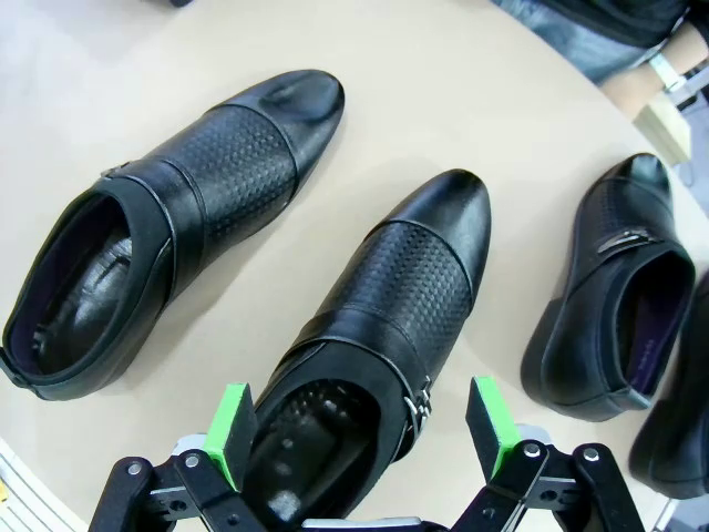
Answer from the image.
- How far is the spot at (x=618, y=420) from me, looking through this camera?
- 28.8 centimetres
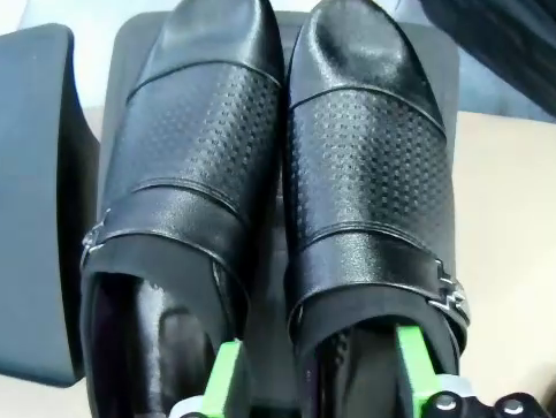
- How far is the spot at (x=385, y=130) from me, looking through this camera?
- 18.2 centimetres
